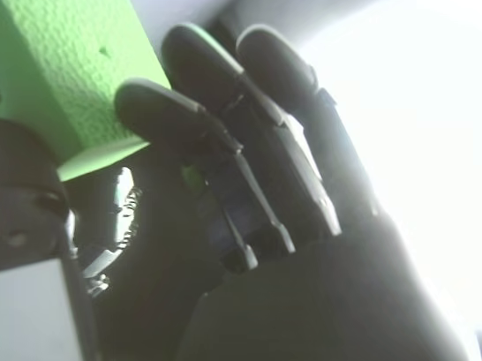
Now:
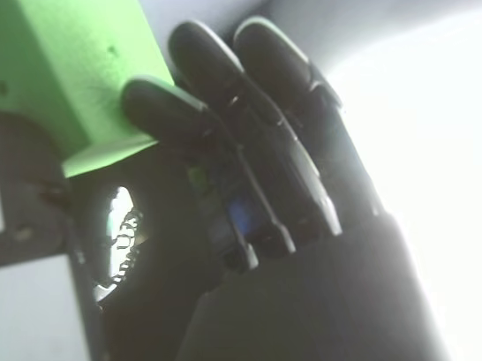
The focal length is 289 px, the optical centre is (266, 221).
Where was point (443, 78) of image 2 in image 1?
[375, 52]
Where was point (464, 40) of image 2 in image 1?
[387, 20]
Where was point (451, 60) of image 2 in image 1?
[379, 37]
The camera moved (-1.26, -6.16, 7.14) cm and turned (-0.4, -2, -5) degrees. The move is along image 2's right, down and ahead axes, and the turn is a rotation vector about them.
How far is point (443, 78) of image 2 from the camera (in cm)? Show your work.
Same point in image 1: (375, 52)
Lens distortion: small
With the camera's turn undone = (375, 52) rotated by (0.4, 2, 5) degrees = (402, 58)
Parallax in x = 402 - 443 = -41 px
Pixels from centre = 402 - 266 = 136 px
Depth = (focal length * move right - pixels from centre * move ahead) / parallax = (289 * (-1.26) - 136 * 7.14) / (-41) = (-364.14 - 971.04) / (-41) = -1335.18 / (-41) = 32.6 cm
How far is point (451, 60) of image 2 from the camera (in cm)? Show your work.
Same point in image 1: (379, 37)
Lens distortion: small
With the camera's turn undone = (379, 37) rotated by (0.4, 2, 5) degrees = (407, 43)
Parallax in x = 407 - 451 = -44 px
Pixels from centre = 407 - 266 = 141 px
Depth = (focal length * move right - pixels from centre * move ahead) / parallax = (289 * (-1.26) - 141 * 7.14) / (-44) = (-364.14 - 1006.74) / (-44) = -1370.88 / (-44) = 31.2 cm
